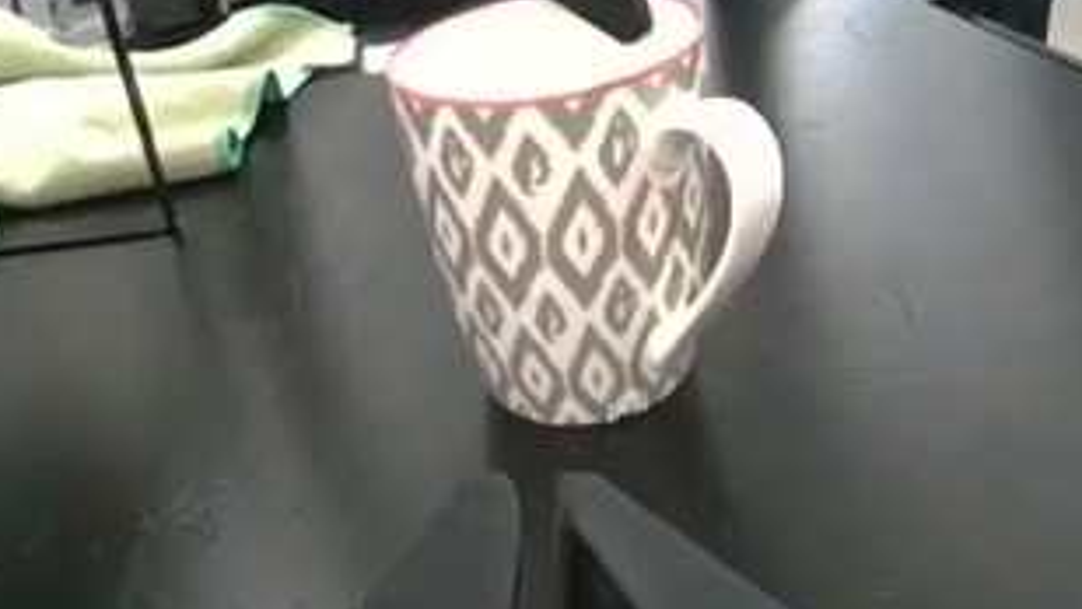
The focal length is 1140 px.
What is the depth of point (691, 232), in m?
0.295
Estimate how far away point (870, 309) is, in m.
0.352
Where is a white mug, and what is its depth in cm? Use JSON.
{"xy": [558, 120], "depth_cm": 26.7}
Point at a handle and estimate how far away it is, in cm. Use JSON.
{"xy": [723, 120], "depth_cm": 27.5}
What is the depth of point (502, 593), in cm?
8.0
